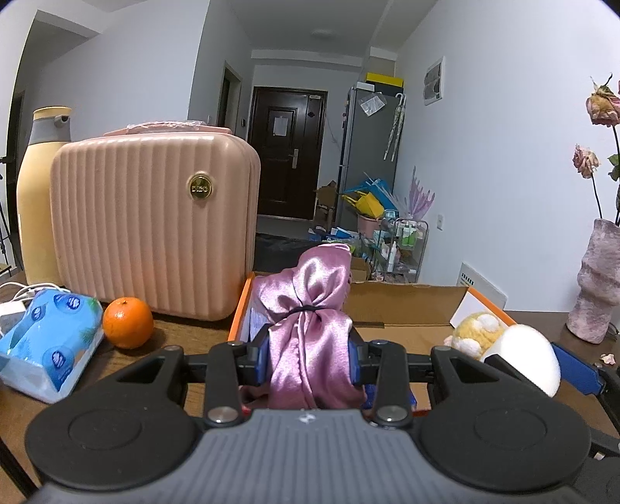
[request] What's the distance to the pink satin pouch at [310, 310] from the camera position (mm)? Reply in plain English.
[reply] The pink satin pouch at [310, 310] has a depth from the camera of 139 mm.
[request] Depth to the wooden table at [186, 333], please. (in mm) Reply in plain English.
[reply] Looking through the camera, the wooden table at [186, 333] is about 324 mm away.
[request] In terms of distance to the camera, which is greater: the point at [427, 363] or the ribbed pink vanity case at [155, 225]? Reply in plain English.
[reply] Comparing how far the point at [427, 363] and the ribbed pink vanity case at [155, 225] are from the camera, the farther is the ribbed pink vanity case at [155, 225].
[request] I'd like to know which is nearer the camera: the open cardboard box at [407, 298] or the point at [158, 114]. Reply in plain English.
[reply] In this photo, of the open cardboard box at [407, 298] and the point at [158, 114], the one closer to the camera is the open cardboard box at [407, 298].
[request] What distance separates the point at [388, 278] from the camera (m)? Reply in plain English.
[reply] The camera sees the point at [388, 278] at a depth of 1.966 m.
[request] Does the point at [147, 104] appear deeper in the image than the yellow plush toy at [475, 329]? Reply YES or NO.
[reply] YES
